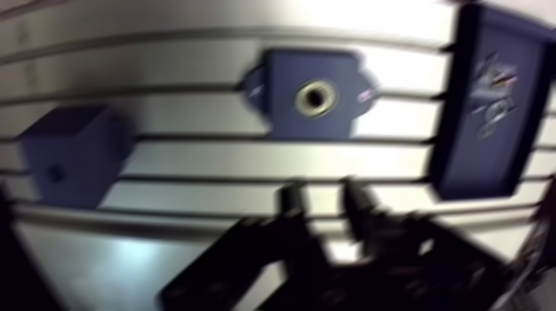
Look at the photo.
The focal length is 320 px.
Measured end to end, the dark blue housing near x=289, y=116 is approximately twelve centimetres.
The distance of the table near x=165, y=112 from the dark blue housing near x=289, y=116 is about twelve centimetres.
